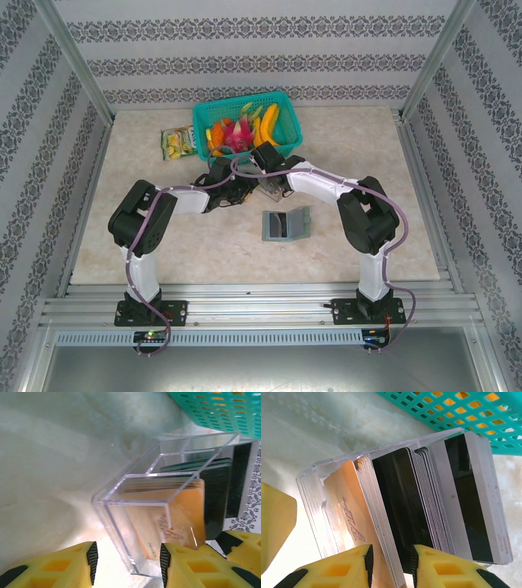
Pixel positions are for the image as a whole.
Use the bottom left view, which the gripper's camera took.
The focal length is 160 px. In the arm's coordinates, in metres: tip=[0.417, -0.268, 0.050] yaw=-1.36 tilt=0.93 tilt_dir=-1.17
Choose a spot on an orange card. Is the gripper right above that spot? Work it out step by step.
Orange card: pixel (184, 510)
Going straight down, the gripper lands at: (91, 531)
Offset right in the picture ≈ 0.043 m
Offset up in the picture ≈ 0.014 m
Picture right, in the arm's axes = (cos(yaw), sin(yaw)) = (cos(-1.36), sin(-1.36)) = (0.209, -0.978)
Picture up, in the arm's axes = (-sin(yaw), cos(yaw)) = (0.978, 0.209)
Move = offset right × picture right + offset up × picture up = 0.043 × (0.209, -0.978) + 0.014 × (0.978, 0.209) = (0.023, -0.039) m
Target = tip + move = (0.417, -0.268) + (0.023, -0.039) = (0.440, -0.307) m
Distance to move = √(0.023² + (-0.039)²) = 0.045 m
Lined up (within 0.02 m)? 0.045 ≥ 0.02, so no
